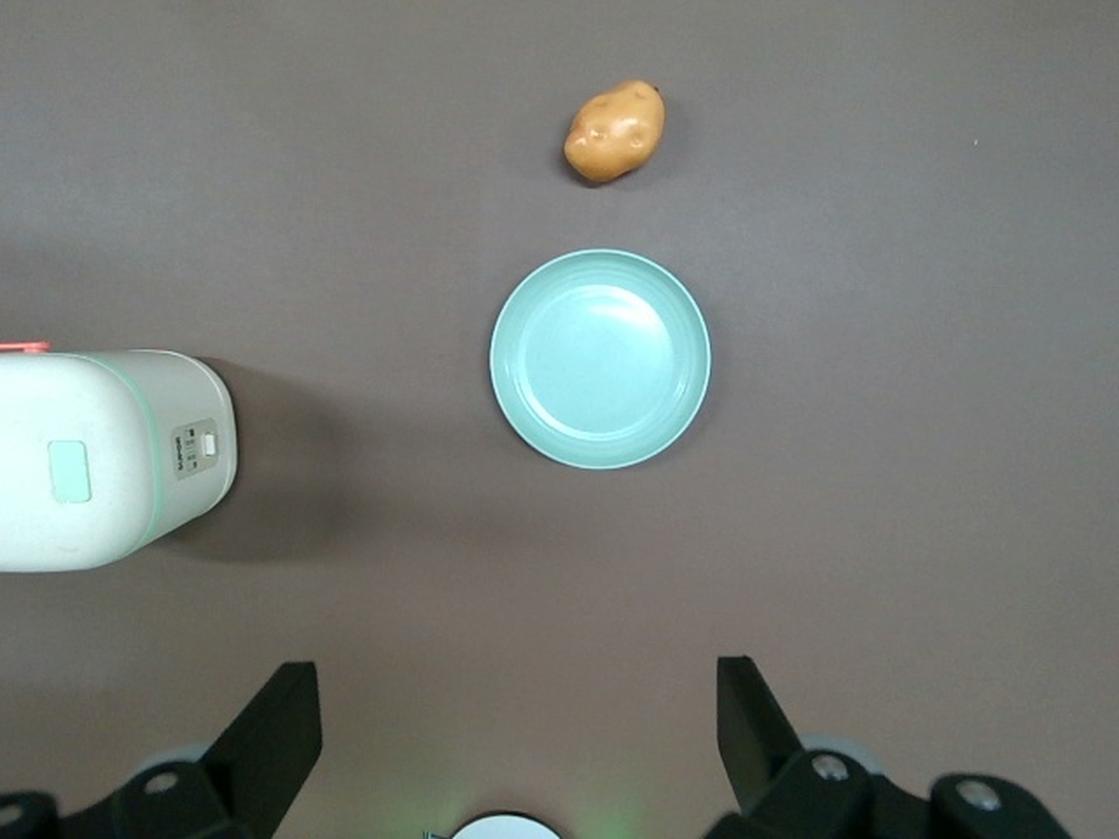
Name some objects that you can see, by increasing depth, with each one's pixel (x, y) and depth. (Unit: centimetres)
white rice cooker: [104, 455], 47.4 cm
brown potato: [614, 133], 55.2 cm
light blue plate: [600, 359], 62.2 cm

